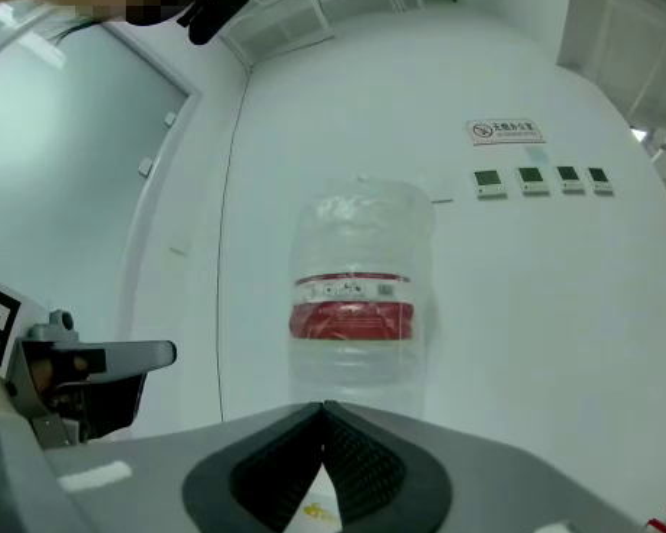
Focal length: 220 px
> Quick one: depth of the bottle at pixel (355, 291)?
12.6 inches
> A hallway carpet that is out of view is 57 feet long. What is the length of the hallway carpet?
The hallway carpet is 57 feet long.
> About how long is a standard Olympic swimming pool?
50 metres
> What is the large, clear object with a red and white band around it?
It is a large plastic water bottle.
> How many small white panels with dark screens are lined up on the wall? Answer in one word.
Four
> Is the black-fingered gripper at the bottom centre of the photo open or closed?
Closed, with its fingertips together
